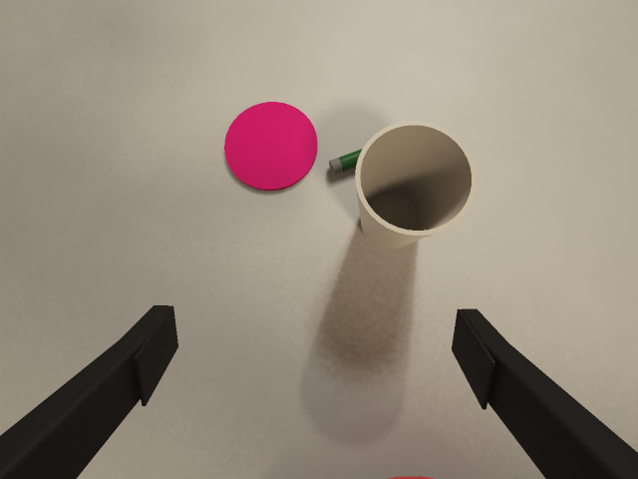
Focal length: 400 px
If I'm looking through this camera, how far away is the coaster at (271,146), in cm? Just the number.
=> 36.4
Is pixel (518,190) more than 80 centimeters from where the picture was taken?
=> nope
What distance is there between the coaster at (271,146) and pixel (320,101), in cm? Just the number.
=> 6.4
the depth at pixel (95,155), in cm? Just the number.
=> 37.3
